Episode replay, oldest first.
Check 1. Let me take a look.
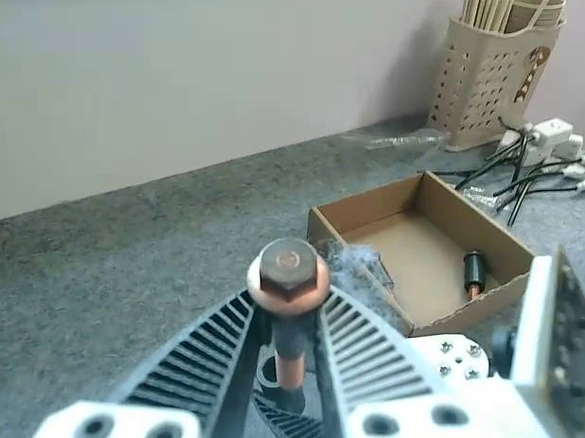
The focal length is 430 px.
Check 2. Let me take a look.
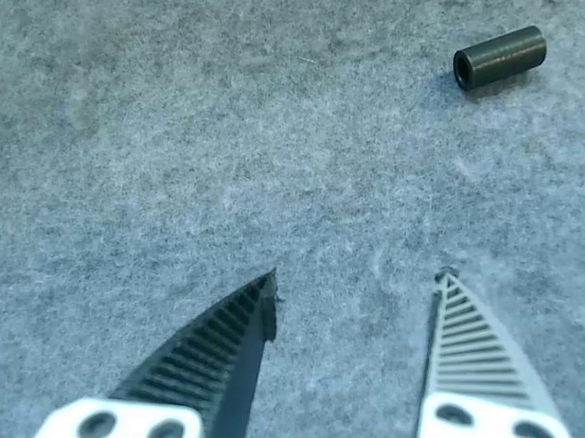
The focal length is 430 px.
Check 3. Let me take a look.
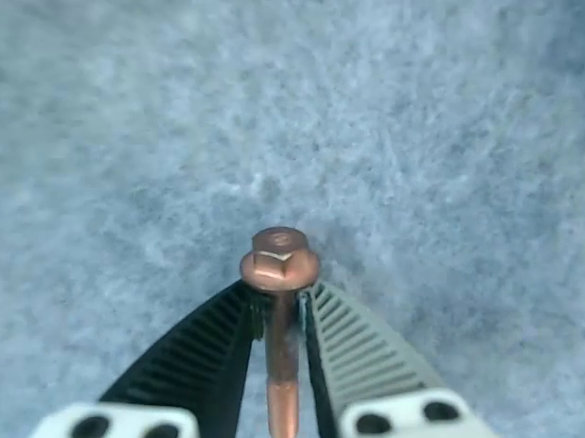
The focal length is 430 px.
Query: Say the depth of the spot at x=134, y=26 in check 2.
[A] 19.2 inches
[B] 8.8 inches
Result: B
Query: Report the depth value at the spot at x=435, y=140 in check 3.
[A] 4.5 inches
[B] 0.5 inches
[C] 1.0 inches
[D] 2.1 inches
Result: A
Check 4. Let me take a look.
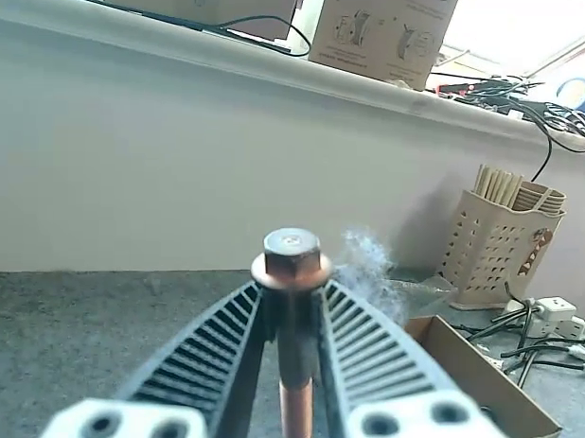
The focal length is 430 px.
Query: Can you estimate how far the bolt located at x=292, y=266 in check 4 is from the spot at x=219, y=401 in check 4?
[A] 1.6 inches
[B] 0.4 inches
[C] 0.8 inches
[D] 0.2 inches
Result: A
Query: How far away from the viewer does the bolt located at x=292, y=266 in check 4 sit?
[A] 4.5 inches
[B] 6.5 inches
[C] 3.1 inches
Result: A
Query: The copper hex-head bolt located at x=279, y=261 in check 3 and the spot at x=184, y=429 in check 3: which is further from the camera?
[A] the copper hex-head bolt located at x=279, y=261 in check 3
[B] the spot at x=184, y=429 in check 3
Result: A
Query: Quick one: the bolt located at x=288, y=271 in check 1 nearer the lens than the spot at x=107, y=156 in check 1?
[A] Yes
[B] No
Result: A
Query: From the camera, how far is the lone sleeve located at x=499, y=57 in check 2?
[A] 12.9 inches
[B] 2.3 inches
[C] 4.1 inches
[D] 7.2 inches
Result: D
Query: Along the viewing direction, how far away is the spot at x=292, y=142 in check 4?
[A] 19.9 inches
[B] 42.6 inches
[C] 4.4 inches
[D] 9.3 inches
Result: A
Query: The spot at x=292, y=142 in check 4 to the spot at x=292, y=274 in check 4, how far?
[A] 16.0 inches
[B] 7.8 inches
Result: A
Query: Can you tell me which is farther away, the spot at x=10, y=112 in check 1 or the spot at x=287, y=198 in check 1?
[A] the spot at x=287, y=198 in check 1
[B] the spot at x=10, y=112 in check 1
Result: A
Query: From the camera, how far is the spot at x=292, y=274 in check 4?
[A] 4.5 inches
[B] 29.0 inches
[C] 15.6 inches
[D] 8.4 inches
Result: A
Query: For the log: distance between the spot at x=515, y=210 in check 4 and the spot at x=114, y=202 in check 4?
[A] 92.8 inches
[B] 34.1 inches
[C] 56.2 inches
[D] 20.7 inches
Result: D
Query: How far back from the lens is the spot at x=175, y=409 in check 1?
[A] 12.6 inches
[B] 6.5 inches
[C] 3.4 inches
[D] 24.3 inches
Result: C
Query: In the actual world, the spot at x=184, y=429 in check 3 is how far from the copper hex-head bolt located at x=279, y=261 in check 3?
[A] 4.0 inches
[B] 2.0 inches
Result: B
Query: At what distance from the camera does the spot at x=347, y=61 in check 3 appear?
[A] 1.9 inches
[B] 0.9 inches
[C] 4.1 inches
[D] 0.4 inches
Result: C
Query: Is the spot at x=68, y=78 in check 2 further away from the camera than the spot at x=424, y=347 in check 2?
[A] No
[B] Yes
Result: B
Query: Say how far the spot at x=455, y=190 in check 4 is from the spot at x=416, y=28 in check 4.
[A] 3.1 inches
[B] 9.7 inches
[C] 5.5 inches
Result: B
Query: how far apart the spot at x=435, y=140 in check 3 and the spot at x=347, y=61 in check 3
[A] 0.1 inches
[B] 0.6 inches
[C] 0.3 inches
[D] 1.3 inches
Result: D
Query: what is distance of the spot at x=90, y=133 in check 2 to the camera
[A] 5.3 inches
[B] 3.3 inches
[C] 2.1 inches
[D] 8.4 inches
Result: D
